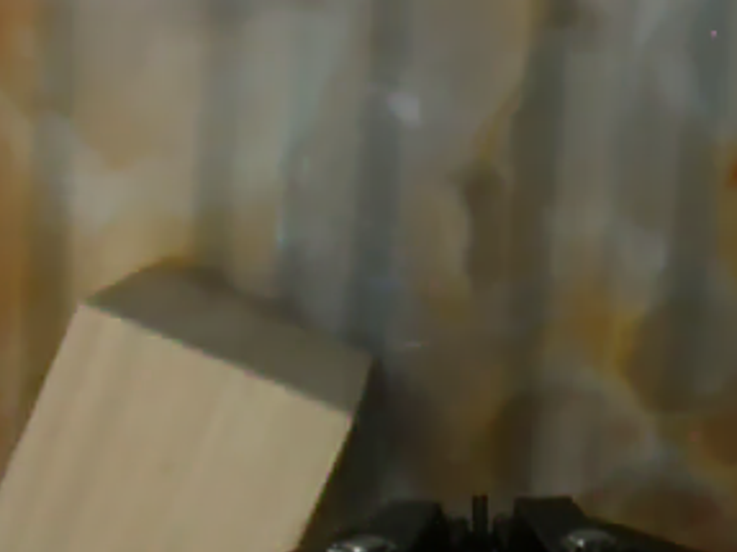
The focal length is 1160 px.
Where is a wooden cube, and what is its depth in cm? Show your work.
Position in the image: (191, 422)
Opposite edges: (35, 402), (306, 519)
Size in pixels = sqrt((306 - 35)^2 + (519 - 402)^2) = 295 px
True size: about 5.9 cm
Depth = focal length * true size / size in pixels = 1160 * 5.9 / 295 = 23.2 cm
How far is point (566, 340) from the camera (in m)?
0.292
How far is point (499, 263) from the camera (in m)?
0.290
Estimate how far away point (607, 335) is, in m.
0.293
